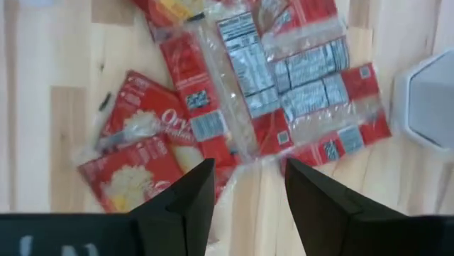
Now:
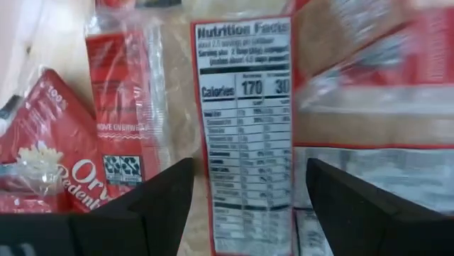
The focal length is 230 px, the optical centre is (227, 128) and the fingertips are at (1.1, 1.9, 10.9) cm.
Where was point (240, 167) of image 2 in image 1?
[251, 75]
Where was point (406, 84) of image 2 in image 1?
[297, 27]
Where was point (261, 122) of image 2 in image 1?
[253, 54]
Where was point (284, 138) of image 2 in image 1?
[263, 58]
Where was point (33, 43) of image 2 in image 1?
[105, 61]
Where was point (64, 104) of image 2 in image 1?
[146, 84]
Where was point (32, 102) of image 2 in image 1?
[126, 90]
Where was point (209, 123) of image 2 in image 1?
[234, 60]
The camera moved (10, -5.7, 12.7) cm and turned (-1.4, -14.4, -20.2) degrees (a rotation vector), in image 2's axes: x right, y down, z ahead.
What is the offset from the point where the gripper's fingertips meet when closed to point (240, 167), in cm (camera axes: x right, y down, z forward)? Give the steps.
Same point in image 1: (251, 75)
Lens distortion: small
Without the rotation = (251, 75) rotated by (1.4, 14.4, 20.2) degrees = (331, 88)
Disparity in x = 331 - 240 = 91 px
Pixels from centre = 331 - 227 = 104 px
Depth = (focal length * move right - pixels from centre * move ahead) / disparity = (230 * 10 - 104 * 12.7) / 91 = (2300 - 1320.8) / 91 = 979.2 / 91 = 10.8 cm
Right of the camera = (x - centre x) * depth / focal length = (240 - 227) * 10.8 / 230 = 0.6 cm
Down from the camera = (y - centre y) * depth / focal length = (167 - 128) * 10.8 / 230 = 1.8 cm
From the fingertips = (right, down, depth) - fingertips = (0.6, 1.8, 10.8) - (1.1, 1.9, 10.9) = (-0.5, -0.1, -0.1) cm
Would the fingertips close on that exact spot? yes
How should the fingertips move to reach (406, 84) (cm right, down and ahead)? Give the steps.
Same point in image 1: (297, 27)
Lens distortion: small
Without the rotation = (297, 27) rotated by (1.4, 14.4, 20.2) degrees = (406, 52)
Disparity in y = 52 - 84 = -32 px
Pixels from centre = 52 - 128 = -76 px
Depth = (focal length * move down - pixels from centre * move ahead) / disparity = (230 * (-5.7) - (-76) * 12.7) / (-32) = (-1311 - (-965.2)) / (-32) = -345.8 / (-32) = 10.8 cm
Right of the camera = (x - centre x) * depth / focal length = (406 - 227) * 10.8 / 230 = 8.4 cm
Down from the camera = (y - centre y) * depth / focal length = (84 - 128) * 10.8 / 230 = -2.1 cm
From the fingertips = (right, down, depth) - fingertips = (8.4, -2.1, 10.8) - (1.1, 1.9, 10.9) = (7.3, -4.0, -0.1) cm
Would the fingertips close on that exact spot? no
